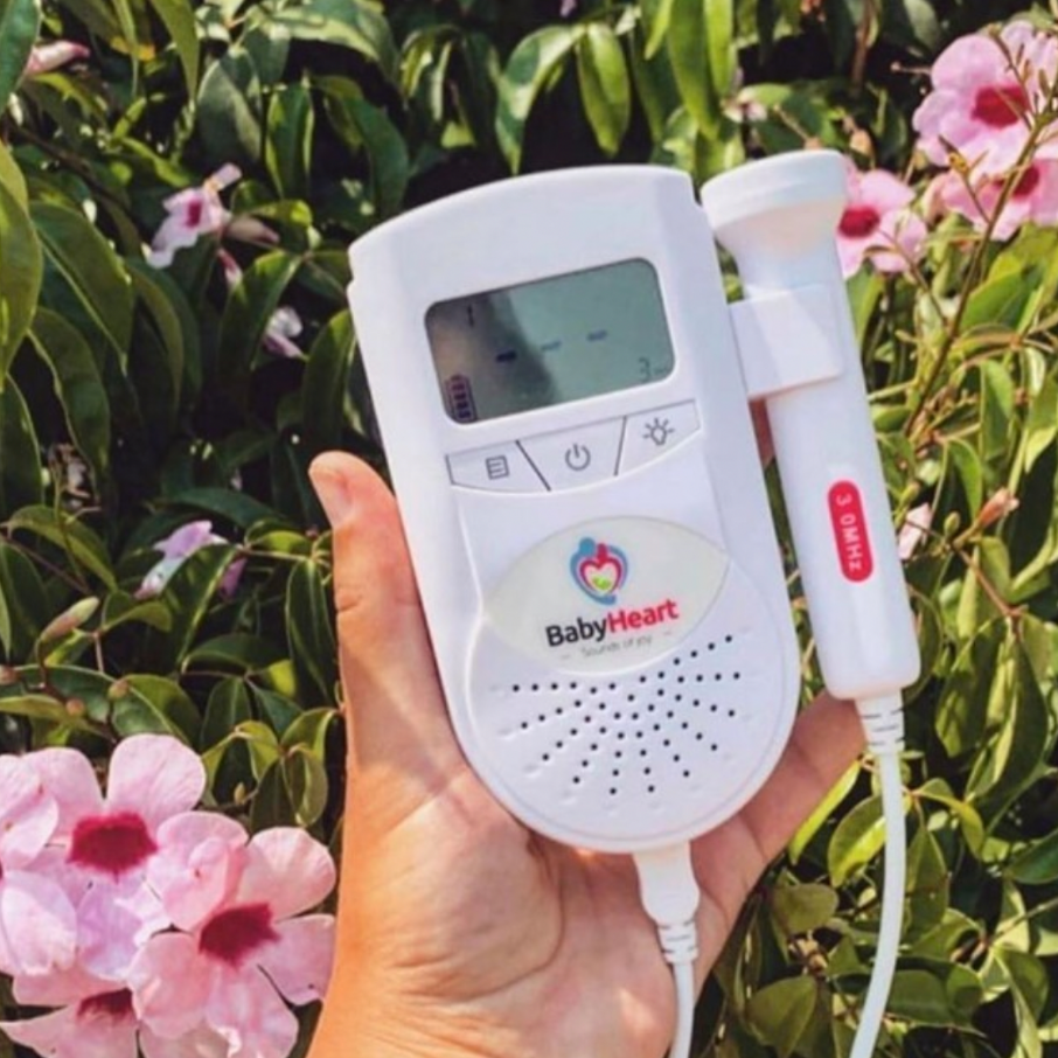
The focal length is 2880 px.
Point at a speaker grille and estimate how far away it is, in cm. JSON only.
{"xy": [635, 726], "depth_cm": 56.1}
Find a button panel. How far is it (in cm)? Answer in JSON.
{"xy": [576, 453], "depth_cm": 56.1}
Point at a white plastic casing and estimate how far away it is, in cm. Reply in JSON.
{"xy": [646, 506], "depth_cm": 55.8}
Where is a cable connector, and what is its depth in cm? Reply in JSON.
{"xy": [670, 899], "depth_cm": 57.9}
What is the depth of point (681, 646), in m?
0.562
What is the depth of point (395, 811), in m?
0.577
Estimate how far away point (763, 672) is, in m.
0.563
